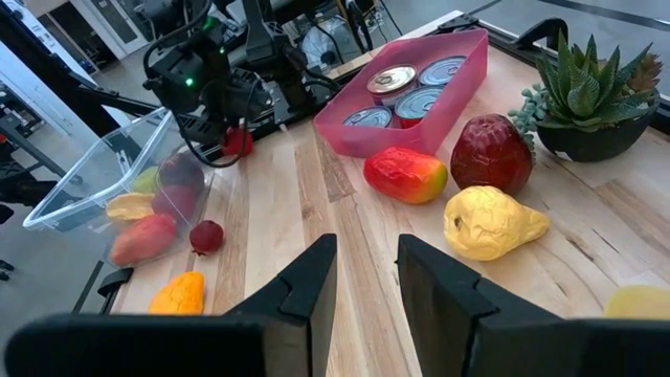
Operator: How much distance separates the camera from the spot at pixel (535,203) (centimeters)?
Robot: The depth is 34.7 cm.
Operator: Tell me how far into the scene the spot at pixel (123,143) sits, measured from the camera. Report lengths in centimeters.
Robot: Depth: 64.0 cm.
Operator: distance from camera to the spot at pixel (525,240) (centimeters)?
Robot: Roughly 30.3 cm.
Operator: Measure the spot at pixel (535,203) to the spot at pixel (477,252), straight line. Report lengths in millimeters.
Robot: Best guess: 106 mm.
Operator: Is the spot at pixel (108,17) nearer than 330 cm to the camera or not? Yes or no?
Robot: No.
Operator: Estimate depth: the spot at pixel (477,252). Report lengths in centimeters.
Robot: 29.4 cm.
